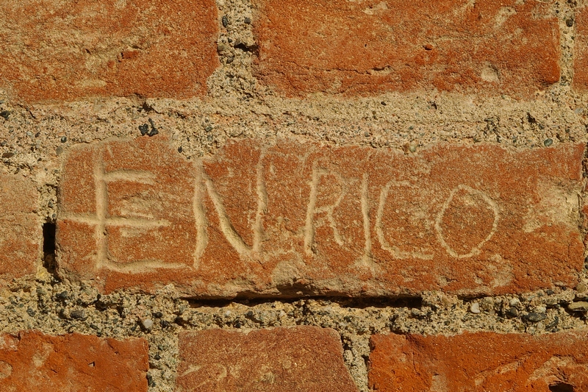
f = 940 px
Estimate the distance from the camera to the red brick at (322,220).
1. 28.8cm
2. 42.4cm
2
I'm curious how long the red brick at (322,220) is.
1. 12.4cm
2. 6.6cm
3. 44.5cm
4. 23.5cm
4
